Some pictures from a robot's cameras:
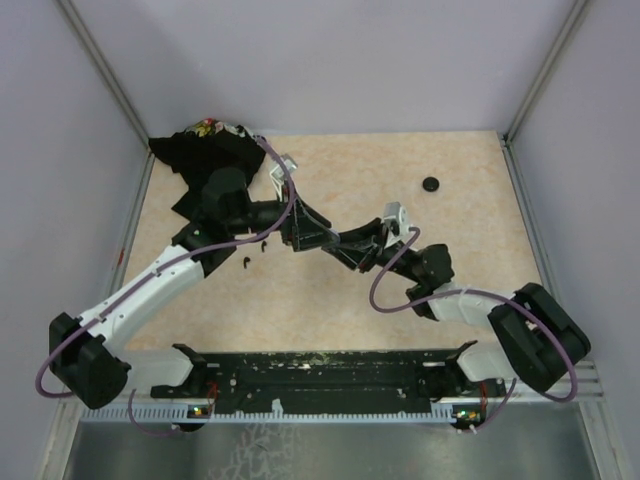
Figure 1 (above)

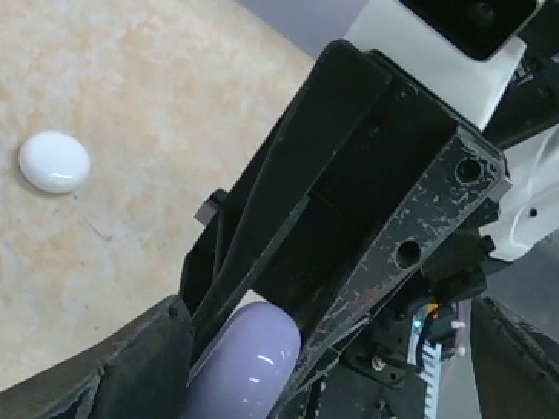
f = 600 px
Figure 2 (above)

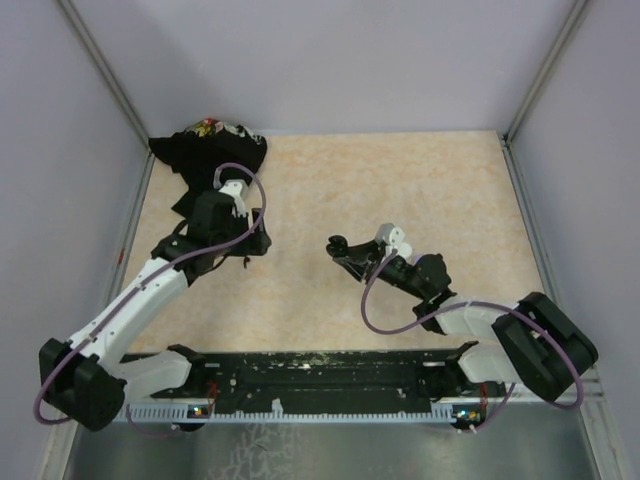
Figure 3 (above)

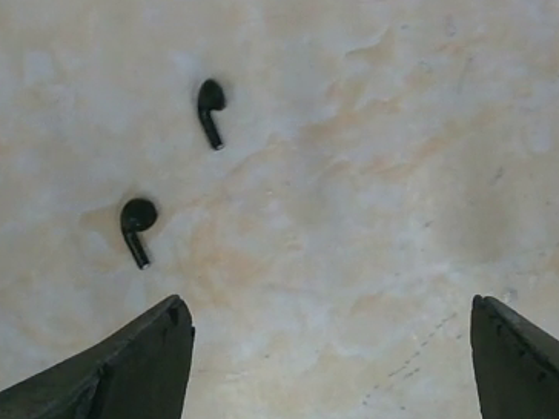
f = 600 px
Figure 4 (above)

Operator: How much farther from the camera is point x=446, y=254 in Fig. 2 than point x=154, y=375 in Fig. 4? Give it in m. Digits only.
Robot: 0.349
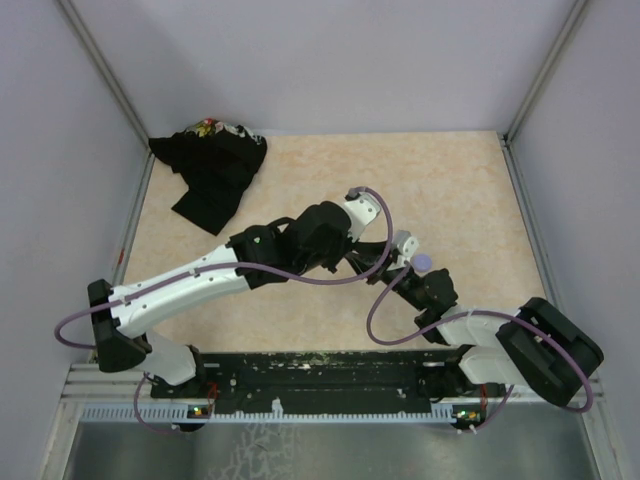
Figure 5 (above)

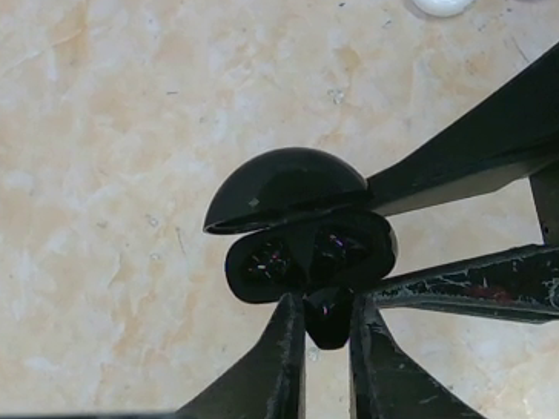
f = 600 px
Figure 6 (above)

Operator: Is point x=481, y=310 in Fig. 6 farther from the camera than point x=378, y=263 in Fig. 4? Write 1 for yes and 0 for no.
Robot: 0
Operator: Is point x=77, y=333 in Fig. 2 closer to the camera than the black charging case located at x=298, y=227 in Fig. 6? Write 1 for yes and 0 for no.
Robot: 0
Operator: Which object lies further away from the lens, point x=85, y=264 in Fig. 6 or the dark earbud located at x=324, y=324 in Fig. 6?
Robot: point x=85, y=264 in Fig. 6
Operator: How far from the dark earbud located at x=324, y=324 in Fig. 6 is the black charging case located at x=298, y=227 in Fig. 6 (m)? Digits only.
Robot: 0.029
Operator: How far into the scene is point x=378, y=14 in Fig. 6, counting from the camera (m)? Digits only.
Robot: 0.400
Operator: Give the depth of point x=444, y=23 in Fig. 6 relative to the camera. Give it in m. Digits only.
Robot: 0.388
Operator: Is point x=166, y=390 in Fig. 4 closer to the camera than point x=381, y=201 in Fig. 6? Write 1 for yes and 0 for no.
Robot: 1
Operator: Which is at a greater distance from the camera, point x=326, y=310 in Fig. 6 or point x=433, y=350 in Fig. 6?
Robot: point x=433, y=350 in Fig. 6
